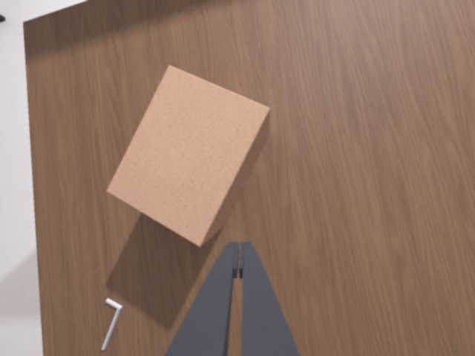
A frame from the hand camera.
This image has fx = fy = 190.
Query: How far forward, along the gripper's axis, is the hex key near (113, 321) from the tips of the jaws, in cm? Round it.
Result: 8 cm
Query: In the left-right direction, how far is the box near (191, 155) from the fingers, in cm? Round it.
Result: 4 cm to the left
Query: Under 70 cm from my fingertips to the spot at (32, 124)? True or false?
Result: True
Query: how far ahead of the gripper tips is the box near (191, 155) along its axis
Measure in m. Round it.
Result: 0.04 m
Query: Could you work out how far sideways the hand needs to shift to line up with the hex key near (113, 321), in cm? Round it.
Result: 17 cm to the left
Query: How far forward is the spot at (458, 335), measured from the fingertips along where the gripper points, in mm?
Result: 50 mm
